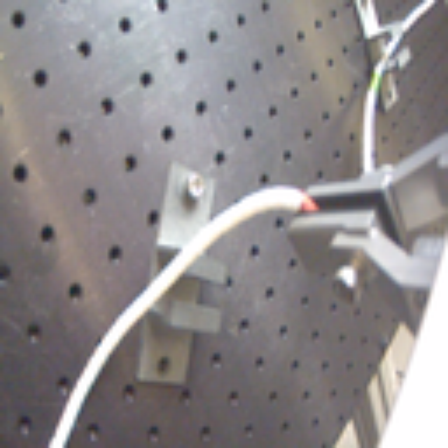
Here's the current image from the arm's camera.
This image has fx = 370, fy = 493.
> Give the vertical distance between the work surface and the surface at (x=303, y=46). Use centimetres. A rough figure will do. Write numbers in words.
zero centimetres
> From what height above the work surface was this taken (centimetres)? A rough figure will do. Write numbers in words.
eighteen centimetres
